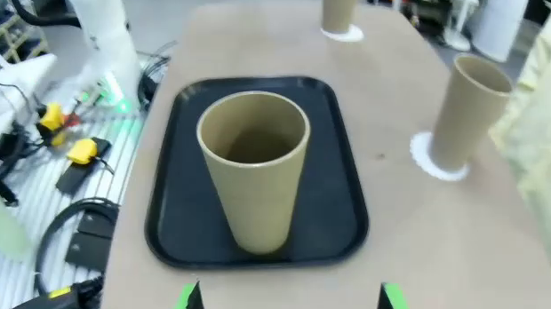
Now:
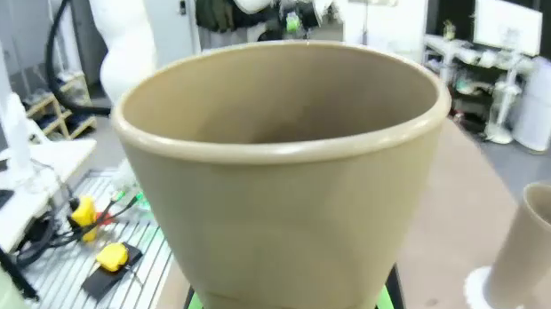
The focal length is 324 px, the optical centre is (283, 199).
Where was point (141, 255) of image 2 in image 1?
[110, 145]
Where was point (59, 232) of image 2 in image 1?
[29, 141]
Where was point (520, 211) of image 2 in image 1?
[454, 76]
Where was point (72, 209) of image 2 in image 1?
[40, 116]
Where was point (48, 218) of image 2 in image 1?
[17, 133]
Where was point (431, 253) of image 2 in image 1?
[378, 117]
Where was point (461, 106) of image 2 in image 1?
[418, 9]
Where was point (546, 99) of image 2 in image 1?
[506, 13]
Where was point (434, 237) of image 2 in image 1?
[380, 104]
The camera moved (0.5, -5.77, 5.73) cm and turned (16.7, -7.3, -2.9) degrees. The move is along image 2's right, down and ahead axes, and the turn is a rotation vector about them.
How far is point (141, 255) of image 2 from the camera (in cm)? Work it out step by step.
In image 1: (110, 145)
Lens distortion: too large to triangulate
Estimated depth ≈ 63.8 cm
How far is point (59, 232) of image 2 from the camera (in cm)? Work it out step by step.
In image 1: (29, 141)
Lens distortion: too large to triangulate
Estimated depth ≈ 65.6 cm
